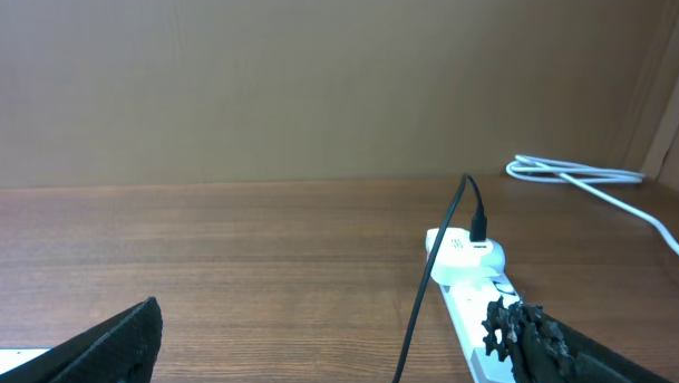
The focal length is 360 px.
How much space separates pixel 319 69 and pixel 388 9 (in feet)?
0.43

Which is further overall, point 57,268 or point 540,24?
point 540,24

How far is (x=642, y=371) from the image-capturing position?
6.2 centimetres

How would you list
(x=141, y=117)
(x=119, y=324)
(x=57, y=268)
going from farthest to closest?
(x=141, y=117), (x=57, y=268), (x=119, y=324)

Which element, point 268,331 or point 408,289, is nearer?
point 268,331

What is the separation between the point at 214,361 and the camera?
298 millimetres

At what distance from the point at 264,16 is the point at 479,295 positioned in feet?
1.51

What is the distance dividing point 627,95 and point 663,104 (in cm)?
5.9

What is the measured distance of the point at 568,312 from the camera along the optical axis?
0.34 metres

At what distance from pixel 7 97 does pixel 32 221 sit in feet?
0.68

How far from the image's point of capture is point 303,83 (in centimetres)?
56.2

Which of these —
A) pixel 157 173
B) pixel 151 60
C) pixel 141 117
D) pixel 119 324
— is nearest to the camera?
pixel 119 324

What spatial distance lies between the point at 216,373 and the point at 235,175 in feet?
1.28

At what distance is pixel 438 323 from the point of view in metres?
0.33

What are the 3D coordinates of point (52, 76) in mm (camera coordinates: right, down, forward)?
(-439, -176, 542)

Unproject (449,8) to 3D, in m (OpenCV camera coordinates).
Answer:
(0.161, -0.267, 0.523)

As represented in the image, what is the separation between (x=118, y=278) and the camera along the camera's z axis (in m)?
0.40

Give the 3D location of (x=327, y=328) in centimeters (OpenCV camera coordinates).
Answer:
(-1.1, 12.4, 32.7)

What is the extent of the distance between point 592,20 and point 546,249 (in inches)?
14.54

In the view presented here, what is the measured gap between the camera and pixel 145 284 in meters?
0.39

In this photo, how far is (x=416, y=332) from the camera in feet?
1.06

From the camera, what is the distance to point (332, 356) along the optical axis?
30.0 centimetres

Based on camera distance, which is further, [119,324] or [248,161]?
[248,161]
